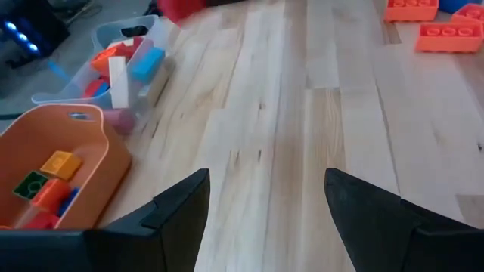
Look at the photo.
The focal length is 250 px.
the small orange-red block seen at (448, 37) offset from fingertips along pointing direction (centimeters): 22.5
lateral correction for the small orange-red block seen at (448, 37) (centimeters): 23.8 to the right
